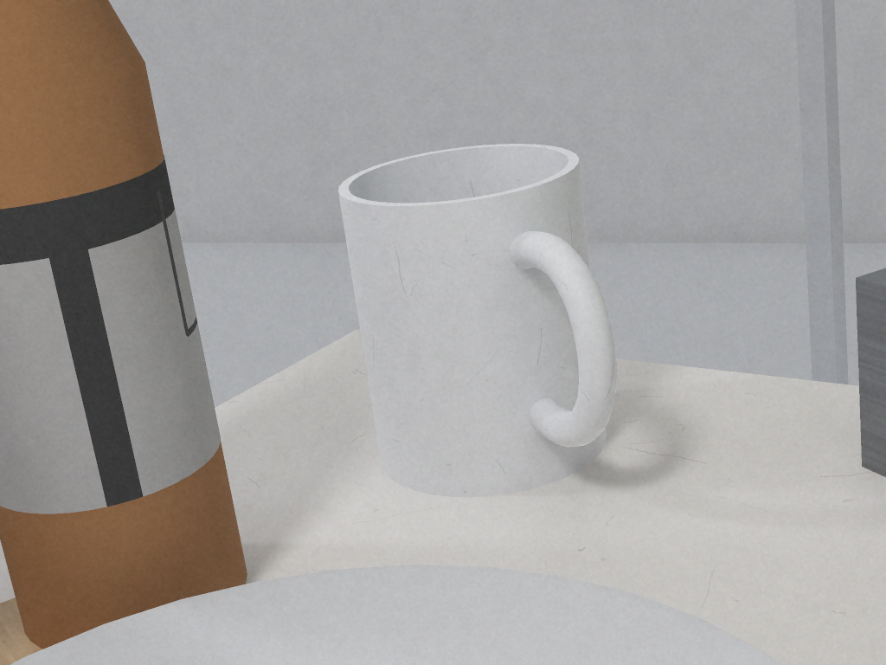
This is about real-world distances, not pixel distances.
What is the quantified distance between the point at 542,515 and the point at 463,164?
0.119 m

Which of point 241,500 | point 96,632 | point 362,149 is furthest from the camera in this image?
point 362,149

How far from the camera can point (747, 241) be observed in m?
3.211

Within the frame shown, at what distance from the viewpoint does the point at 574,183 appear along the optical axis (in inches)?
15.48

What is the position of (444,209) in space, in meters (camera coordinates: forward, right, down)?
(0.374, 0.000, -0.033)

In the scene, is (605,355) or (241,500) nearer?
(605,355)

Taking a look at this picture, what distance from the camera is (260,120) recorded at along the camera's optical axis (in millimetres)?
3660

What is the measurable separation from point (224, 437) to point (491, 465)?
114 mm

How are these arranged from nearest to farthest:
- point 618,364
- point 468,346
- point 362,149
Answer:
point 468,346 < point 618,364 < point 362,149

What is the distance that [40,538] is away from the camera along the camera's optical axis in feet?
1.102

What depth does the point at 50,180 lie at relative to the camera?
0.307 meters

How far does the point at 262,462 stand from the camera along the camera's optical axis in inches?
17.57

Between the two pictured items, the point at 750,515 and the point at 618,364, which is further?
the point at 618,364

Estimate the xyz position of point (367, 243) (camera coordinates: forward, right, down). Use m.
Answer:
(0.391, -0.021, -0.025)

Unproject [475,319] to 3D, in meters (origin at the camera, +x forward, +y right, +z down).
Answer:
(0.384, 0.009, -0.003)

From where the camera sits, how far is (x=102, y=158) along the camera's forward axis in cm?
31.2

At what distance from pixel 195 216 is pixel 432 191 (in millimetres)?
3501

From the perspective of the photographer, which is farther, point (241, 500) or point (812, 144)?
point (812, 144)

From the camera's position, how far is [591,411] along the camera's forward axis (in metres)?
0.365

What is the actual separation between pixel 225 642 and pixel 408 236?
0.123 metres

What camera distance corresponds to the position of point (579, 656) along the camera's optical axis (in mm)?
293

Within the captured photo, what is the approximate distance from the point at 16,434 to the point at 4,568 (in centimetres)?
8.9

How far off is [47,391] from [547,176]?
0.174m
